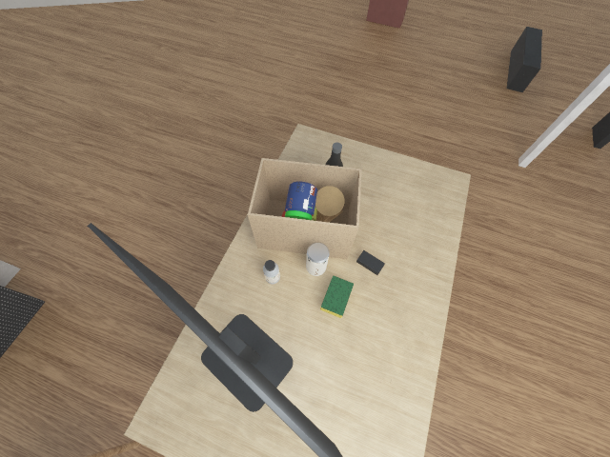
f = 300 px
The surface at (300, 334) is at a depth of 88.2 centimeters.
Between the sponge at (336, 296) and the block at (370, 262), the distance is 16.3 centimeters.
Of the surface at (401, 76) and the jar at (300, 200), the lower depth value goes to the jar at (300, 200).
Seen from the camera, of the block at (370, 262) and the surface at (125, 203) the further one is the surface at (125, 203).
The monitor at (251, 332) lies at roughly 87.3 centimeters from the camera.
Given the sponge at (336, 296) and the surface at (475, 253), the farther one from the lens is the surface at (475, 253).
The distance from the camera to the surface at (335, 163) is 96.3 centimeters.
